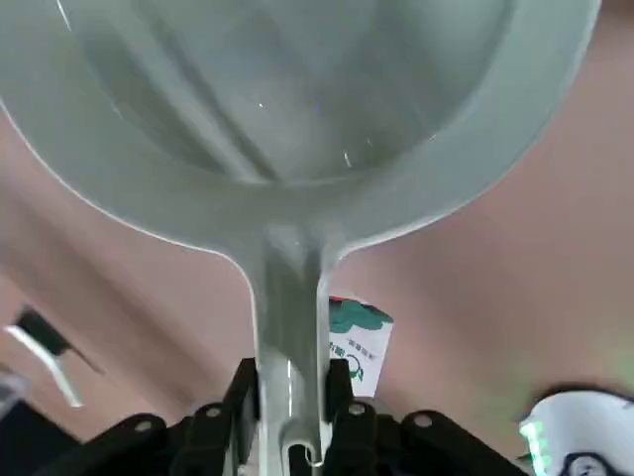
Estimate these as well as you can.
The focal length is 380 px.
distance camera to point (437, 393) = 66.6 cm
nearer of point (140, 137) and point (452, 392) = point (140, 137)
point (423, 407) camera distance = 69.9 cm
